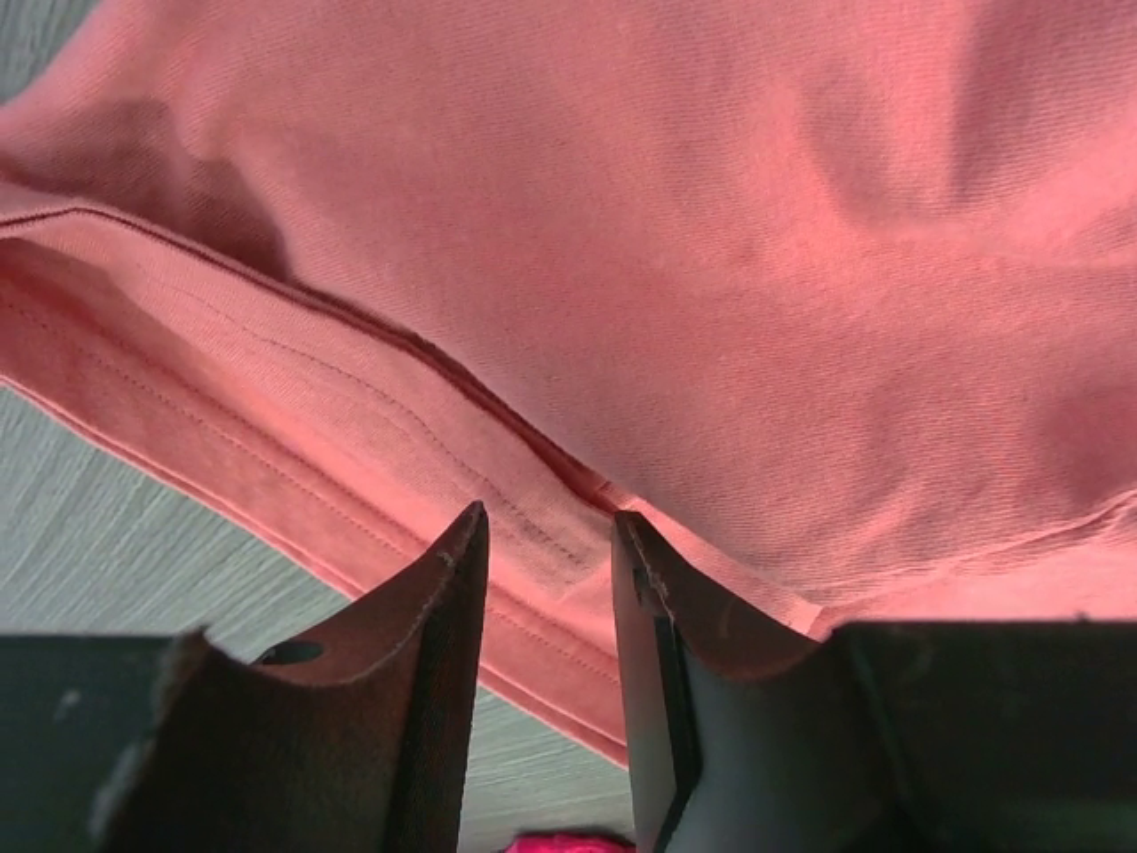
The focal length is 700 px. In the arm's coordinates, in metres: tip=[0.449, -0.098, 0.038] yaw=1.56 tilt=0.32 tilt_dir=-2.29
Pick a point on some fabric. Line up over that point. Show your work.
Fabric: at (764, 274)
Spot straight below the gripper: (557, 509)
Gap right in the image ≈ 0.034 m
Gap up in the image ≈ 0.052 m
Image right, in the arm's axes = (cos(yaw), sin(yaw)) = (cos(1.56), sin(1.56)) = (0.011, 1.000)
Image up, in the arm's axes = (-sin(yaw), cos(yaw)) = (-1.000, 0.011)
Move = gap right × image right + gap up × image up = 0.034 × (0.011, 1.000) + 0.052 × (-1.000, 0.011) = (-0.052, 0.035) m
Goal = tip + move = (0.449, -0.098) + (-0.052, 0.035) = (0.397, -0.063) m
Length of the move = √((-0.052)² + 0.035²) = 0.063 m
Already lined up (within 0.02 m)? 0.063 ≥ 0.02, so no
